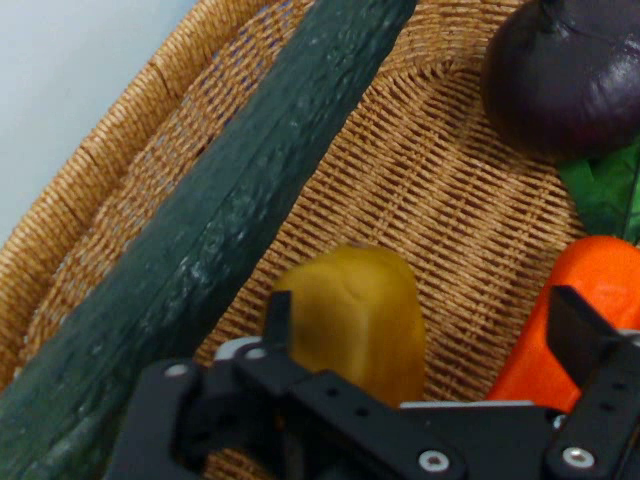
**Would you say the carrot at 598,272 lies more than 4.7 inches from where the camera is?**
Yes

**If I'm looking through this camera, how far away is the point at 175,98?**
11.9 inches

**I need to know which is nearer the camera, the point at 165,349 or the point at 504,91.**
The point at 165,349

**So how far is the carrot at 598,272 from the point at 175,98?**
8.2 inches

**How distant is the point at 504,91 from the point at 37,62?**
9.1 inches

**Which has the larger depth value, the point at 296,248 or the point at 401,62?**
The point at 401,62

**How far is the point at 68,137 from me, looking through this camera?**
12.6 inches

**Depth to the point at 37,62, please.**
12.2 inches

